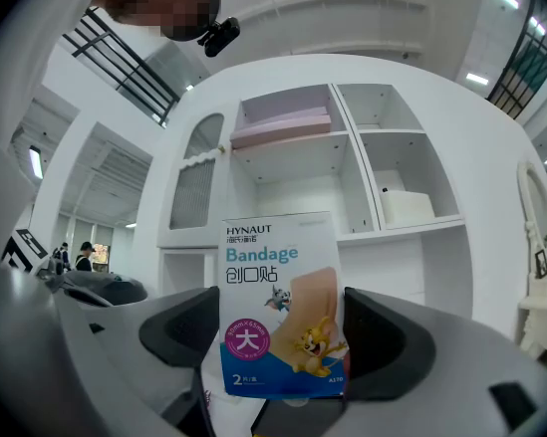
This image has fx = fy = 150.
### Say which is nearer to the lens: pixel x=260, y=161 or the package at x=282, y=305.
the package at x=282, y=305

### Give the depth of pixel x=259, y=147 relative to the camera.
around 46.7 cm

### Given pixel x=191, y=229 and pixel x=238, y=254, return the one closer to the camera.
pixel x=238, y=254

